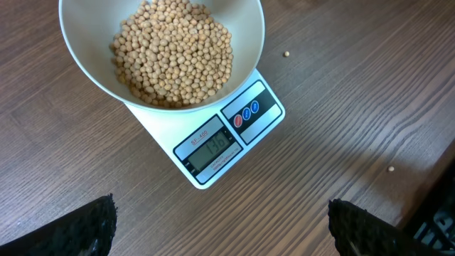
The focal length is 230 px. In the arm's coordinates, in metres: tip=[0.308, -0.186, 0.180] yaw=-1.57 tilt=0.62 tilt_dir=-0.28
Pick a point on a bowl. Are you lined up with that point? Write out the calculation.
Bowl: at (90, 17)
Going straight down, the gripper lands at: (197, 178)
Gap right in the image ≈ -0.104 m
Gap up in the image ≈ 0.146 m
Image right, in the arm's axes = (cos(yaw), sin(yaw)) = (cos(-1.57), sin(-1.57)) = (0.001, -1.000)
Image up, in the arm's axes = (-sin(yaw), cos(yaw)) = (1.000, 0.001)
Move = gap right × image right + gap up × image up = -0.104 × (0.001, -1.000) + 0.146 × (1.000, 0.001) = (0.146, 0.104) m
Target = tip + move = (0.308, -0.186) + (0.146, 0.104) = (0.454, -0.082) m
Length of the move = √(0.146² + 0.104²) = 0.179 m
Lined up (within 0.02 m)? 0.179 ≥ 0.02, so no
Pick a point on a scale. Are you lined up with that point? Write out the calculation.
Scale: at (206, 137)
Going straight down, the gripper lands at: (197, 178)
Gap right in the image ≈ 0.009 m
Gap up in the image ≈ 0.048 m
Image right, in the arm's axes = (cos(yaw), sin(yaw)) = (cos(-1.57), sin(-1.57)) = (0.001, -1.000)
Image up, in the arm's axes = (-sin(yaw), cos(yaw)) = (1.000, 0.001)
Move = gap right × image right + gap up × image up = 0.009 × (0.001, -1.000) + 0.048 × (1.000, 0.001) = (0.048, -0.009) m
Target = tip + move = (0.308, -0.186) + (0.048, -0.009) = (0.356, -0.195) m
Length of the move = √(0.048² + (-0.009)²) = 0.049 m
Lined up (within 0.02 m)? 0.049 ≥ 0.02, so no
